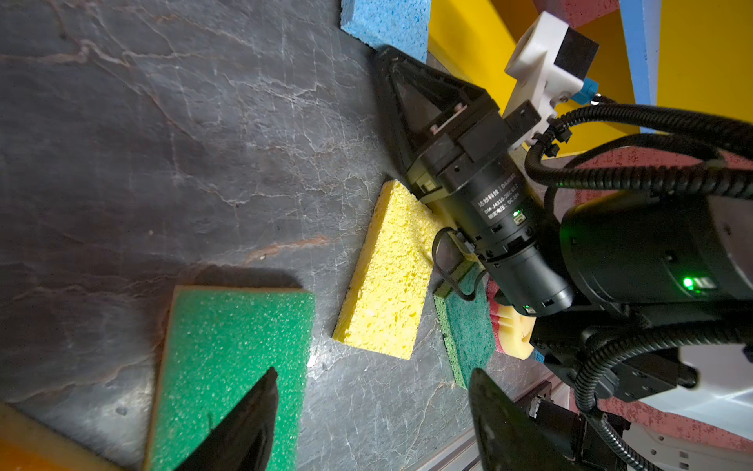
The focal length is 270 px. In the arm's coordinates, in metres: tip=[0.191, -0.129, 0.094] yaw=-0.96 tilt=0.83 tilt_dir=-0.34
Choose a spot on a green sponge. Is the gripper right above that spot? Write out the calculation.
Green sponge: at (236, 332)
Spot straight below the gripper: (286, 331)
Error right in the image ≈ -0.024 m
Error up in the image ≈ 0.006 m
Image right, in the arm's axes = (cos(yaw), sin(yaw)) = (cos(-0.96), sin(-0.96)) = (0.574, -0.819)
Image up, in the arm's axes = (-sin(yaw), cos(yaw)) = (0.819, 0.574)
Move = error right * image right + error up * image up = -0.024 * (0.574, -0.819) + 0.006 * (0.819, 0.574) = (-0.009, 0.023) m
Goal = tip + move = (0.191, -0.129) + (-0.009, 0.023) = (0.182, -0.106) m
Distance to move = sqrt((-0.009)^2 + 0.023^2) = 0.025 m
Lined up (within 0.02 m)? 0.025 >= 0.02, so no
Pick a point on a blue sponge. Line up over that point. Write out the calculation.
Blue sponge: at (382, 22)
Spot straight below the gripper: (286, 331)
Error right in the image ≈ 0.073 m
Error up in the image ≈ 0.190 m
Image right, in the arm's axes = (cos(yaw), sin(yaw)) = (cos(-0.96), sin(-0.96)) = (0.574, -0.819)
Image up, in the arm's axes = (-sin(yaw), cos(yaw)) = (0.819, 0.574)
Move = error right * image right + error up * image up = 0.073 * (0.574, -0.819) + 0.190 * (0.819, 0.574) = (0.198, 0.049) m
Goal = tip + move = (0.191, -0.129) + (0.198, 0.049) = (0.389, -0.080) m
Distance to move = sqrt(0.198^2 + 0.049^2) = 0.204 m
Lined up before the move (within 0.02 m)? 0.204 >= 0.02, so no
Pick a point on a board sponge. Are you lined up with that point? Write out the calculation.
Board sponge: at (382, 306)
Spot straight below the gripper: (286, 331)
Error right in the image ≈ 0.077 m
Error up in the image ≈ -0.003 m
Image right, in the arm's axes = (cos(yaw), sin(yaw)) = (cos(-0.96), sin(-0.96)) = (0.574, -0.819)
Image up, in the arm's axes = (-sin(yaw), cos(yaw)) = (0.819, 0.574)
Move = error right * image right + error up * image up = 0.077 * (0.574, -0.819) + (-0.003) * (0.819, 0.574) = (0.042, -0.065) m
Goal = tip + move = (0.191, -0.129) + (0.042, -0.065) = (0.233, -0.194) m
Distance to move = sqrt(0.042^2 + (-0.065)^2) = 0.077 m
Lined up (within 0.02 m)? 0.077 >= 0.02, so no
